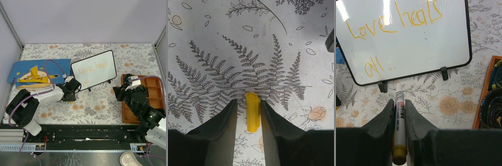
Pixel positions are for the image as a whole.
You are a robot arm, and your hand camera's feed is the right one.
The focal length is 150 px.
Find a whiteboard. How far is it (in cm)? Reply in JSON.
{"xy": [433, 44], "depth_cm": 33.2}
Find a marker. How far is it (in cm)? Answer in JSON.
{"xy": [399, 119], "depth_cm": 11.2}
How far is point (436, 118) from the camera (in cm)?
33.5
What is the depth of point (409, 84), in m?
0.395
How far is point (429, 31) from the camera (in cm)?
32.0
